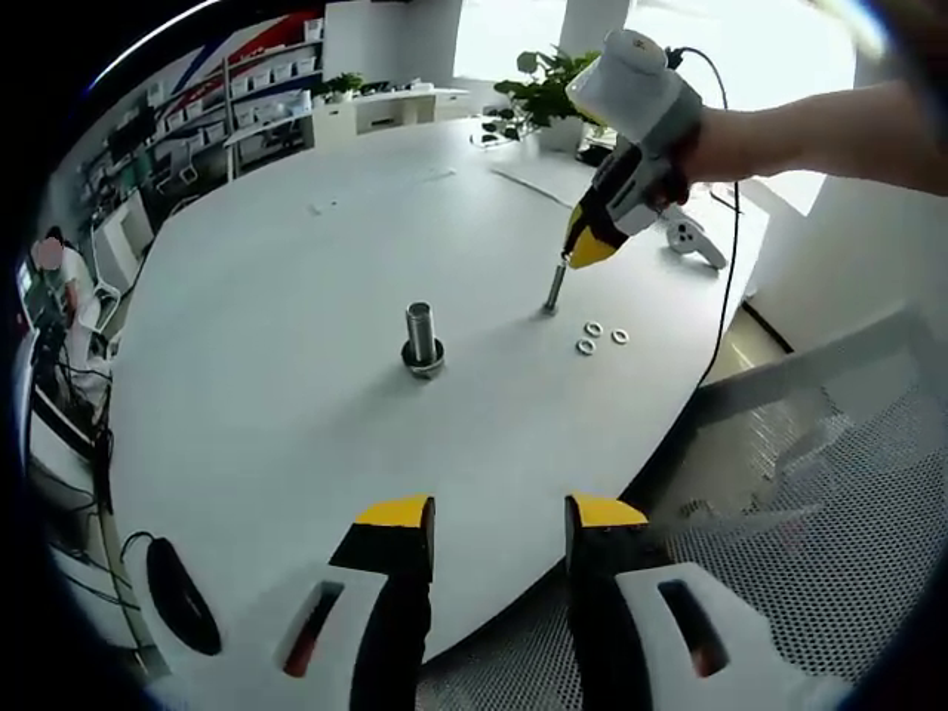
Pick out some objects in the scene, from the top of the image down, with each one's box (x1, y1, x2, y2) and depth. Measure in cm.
- green potted plant: [481, 49, 598, 151], 64.9 cm
- white game controller: [665, 209, 729, 271], 45.2 cm
- large metal bolt: [401, 302, 444, 379], 24.5 cm

